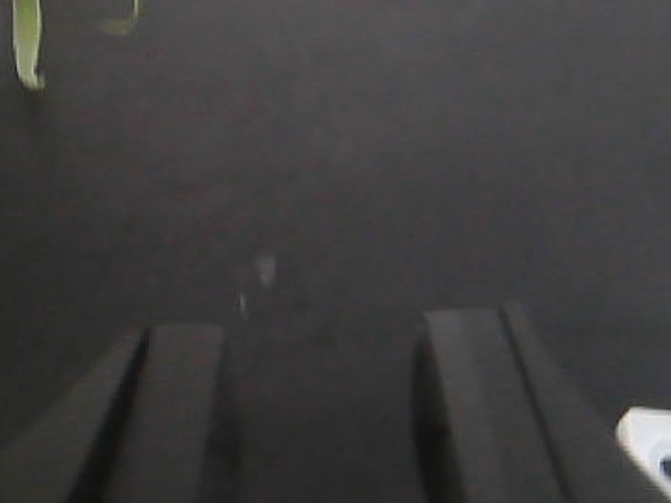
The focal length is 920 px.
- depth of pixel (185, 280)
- Around 36.8cm.
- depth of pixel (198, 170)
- Around 40.2cm.
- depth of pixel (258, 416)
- Around 33.8cm.
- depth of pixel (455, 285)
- Around 37.6cm.
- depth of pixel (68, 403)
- Around 10.2cm.
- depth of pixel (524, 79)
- Around 45.3cm.
